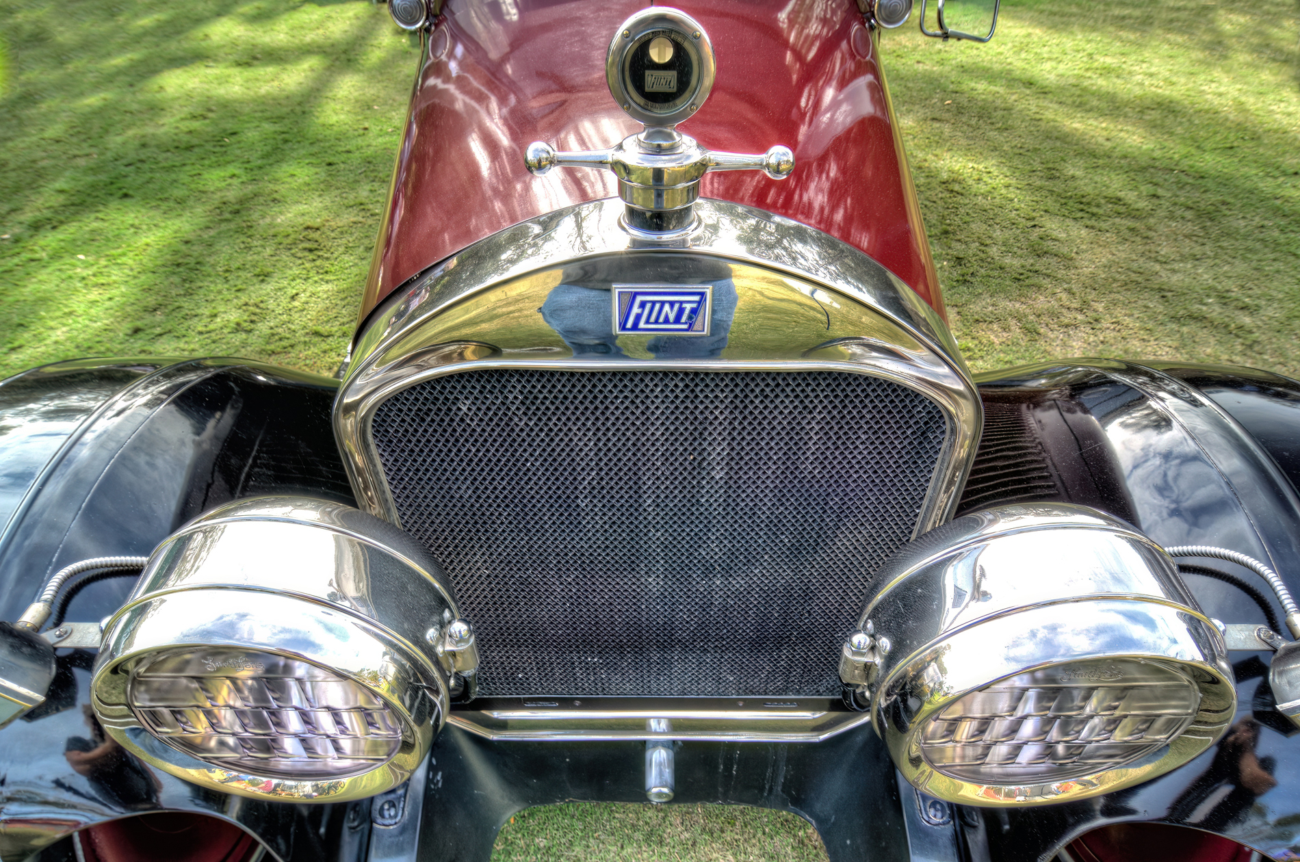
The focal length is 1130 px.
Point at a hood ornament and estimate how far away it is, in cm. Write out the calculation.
Pixel: (659, 103)
Opposite edges: (659, 7), (659, 233)
Size in the image = 233 − 7 = 226 px
Real size ≈ 17.0 cm
Distance from the camera = focal length × real size / size in the image = 1130 × 17.0 / 226 = 85.0 cm
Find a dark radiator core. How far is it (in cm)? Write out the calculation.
Pixel: (661, 522)
Opposite edges: (399, 514), (914, 522)
Size in the image = √((914 − 399)² + (522 − 514)²) = 515 px
Real size ≈ 43.6 cm
Distance from the camera = focal length × real size / size in the image = 1130 × 43.6 / 515 = 95.7 cm
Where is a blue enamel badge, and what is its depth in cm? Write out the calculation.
Pixel: (662, 310)
Opposite edges: (614, 311), (710, 308)
Size in the image = √((710 − 614)² + (311 − 308)²) = 96 px
Real size ≈ 7.2 cm
Distance from the camera = focal length × real size / size in the image = 1130 × 7.2 / 96 = 84.8 cm
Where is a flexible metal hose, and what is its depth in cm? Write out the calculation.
Pixel: (63, 577)
Opposite edges: (17, 623), (147, 557)
Size in the image = √((147 − 17)² + (623 − 557)²) = 146 px
Real size ≈ 11.2 cm
Distance from the camera = focal length × real size / size in the image = 1130 × 11.2 / 146 = 86.7 cm
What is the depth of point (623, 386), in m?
0.882
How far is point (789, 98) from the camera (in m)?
1.276
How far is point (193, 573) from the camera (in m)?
0.801
